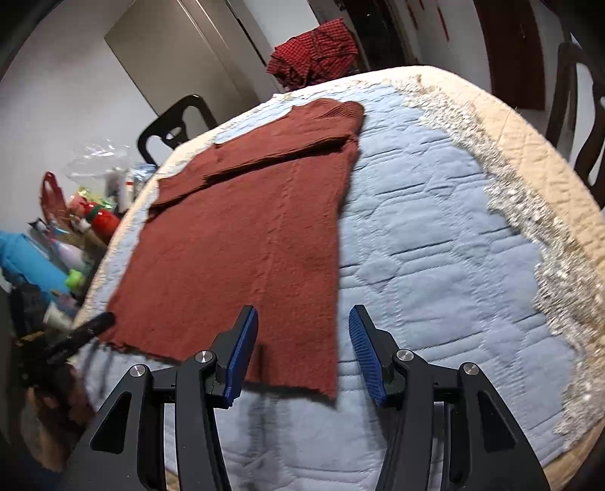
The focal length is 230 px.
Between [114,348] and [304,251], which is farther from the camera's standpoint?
[114,348]

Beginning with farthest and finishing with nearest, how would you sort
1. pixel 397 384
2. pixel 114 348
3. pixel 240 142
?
pixel 240 142
pixel 114 348
pixel 397 384

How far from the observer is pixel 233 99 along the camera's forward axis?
0.990 meters

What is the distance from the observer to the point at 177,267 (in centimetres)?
20.9

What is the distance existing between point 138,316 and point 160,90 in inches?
54.83

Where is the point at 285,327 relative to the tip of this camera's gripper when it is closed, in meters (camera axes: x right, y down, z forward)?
(-0.010, 0.006, -0.002)

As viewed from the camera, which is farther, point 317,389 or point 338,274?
point 338,274

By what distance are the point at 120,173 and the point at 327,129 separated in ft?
2.307

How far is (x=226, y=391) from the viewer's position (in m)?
0.063

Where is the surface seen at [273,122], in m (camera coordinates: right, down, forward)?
(-0.049, -0.235, 0.368)

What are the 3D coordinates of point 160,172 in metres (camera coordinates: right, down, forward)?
(-0.424, -0.243, 0.579)

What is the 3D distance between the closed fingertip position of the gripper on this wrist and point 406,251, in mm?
74

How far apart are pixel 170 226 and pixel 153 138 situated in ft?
3.013

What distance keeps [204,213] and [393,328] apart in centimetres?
23.3

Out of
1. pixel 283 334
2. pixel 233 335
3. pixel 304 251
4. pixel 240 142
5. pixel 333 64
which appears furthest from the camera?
pixel 333 64

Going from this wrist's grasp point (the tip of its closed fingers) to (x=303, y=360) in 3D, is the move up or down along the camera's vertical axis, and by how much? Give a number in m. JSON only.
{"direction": "down", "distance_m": 0.020}

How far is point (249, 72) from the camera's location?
0.927 metres

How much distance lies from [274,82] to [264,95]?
28.0cm

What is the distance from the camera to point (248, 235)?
0.627 ft

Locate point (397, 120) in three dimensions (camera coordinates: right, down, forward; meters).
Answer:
(0.118, -0.162, 0.232)

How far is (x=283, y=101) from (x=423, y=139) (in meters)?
0.427

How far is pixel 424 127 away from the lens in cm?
20.2

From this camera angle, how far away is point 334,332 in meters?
0.118

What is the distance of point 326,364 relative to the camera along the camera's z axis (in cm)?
10.9

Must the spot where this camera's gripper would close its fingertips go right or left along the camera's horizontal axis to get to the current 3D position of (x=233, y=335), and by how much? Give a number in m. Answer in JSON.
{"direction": "left", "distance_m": 0.030}

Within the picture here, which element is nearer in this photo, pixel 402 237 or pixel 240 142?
pixel 402 237

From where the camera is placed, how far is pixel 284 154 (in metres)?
0.245
